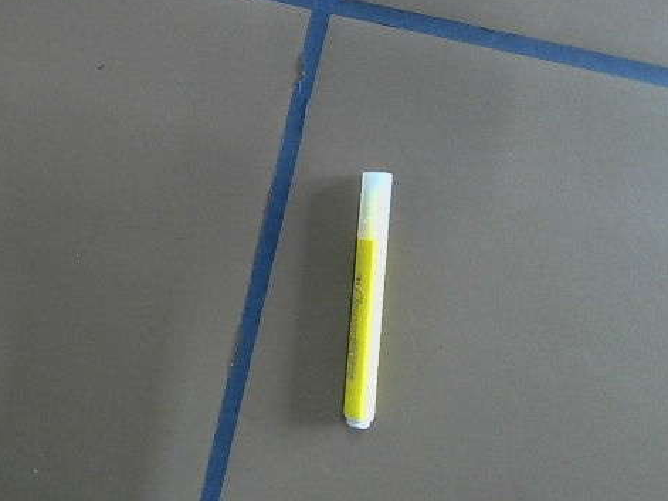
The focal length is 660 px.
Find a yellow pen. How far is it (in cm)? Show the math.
Location: (366, 307)
Opposite edges: (358, 428), (377, 171)
Size in pixels = sqrt((377 - 358)^2 + (428 - 171)^2) = 258 px
Real size: about 13.4 cm
Distance from the camera = focal length * real size / size in pixels = 660 * 13.4 / 258 = 34.3 cm
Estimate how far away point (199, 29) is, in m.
0.36
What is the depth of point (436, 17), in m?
0.36
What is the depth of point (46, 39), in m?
0.36
